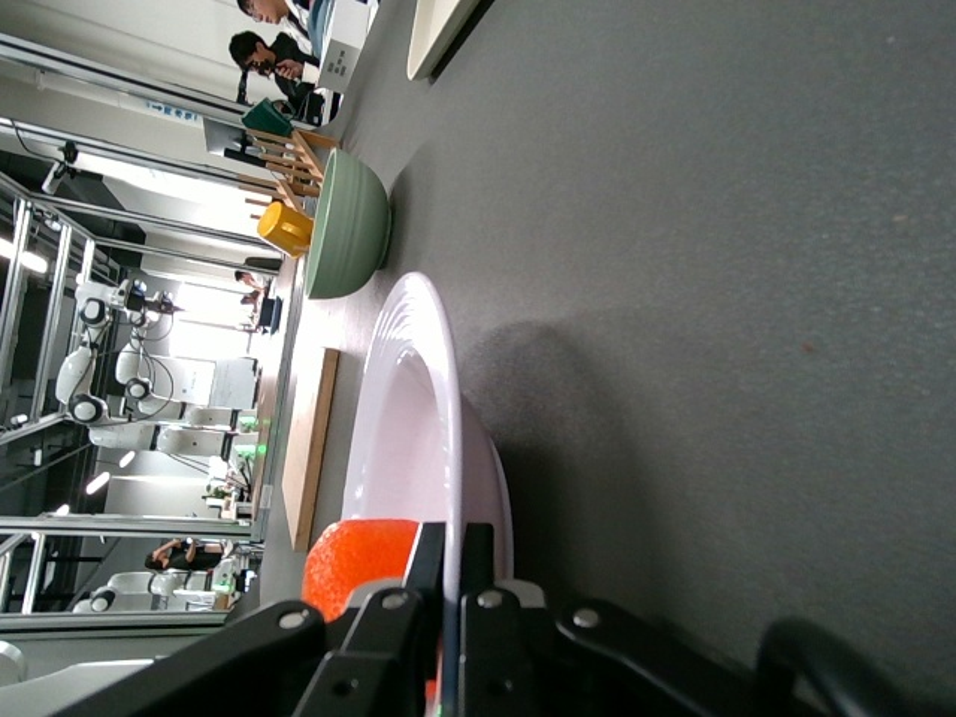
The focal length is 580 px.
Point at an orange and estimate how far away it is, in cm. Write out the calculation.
Position in the image: (353, 553)
Edge pixels: (301, 592), (412, 521)
Span in pixels = sqrt((412 - 301)^2 + (592 - 521)^2) = 132 px
Real span: about 4.4 cm
Depth = focal length * real span / span in pixels = 580 * 4.4 / 132 = 19.3 cm
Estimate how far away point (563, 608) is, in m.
0.116
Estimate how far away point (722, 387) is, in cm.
12.5
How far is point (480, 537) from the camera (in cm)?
15.1
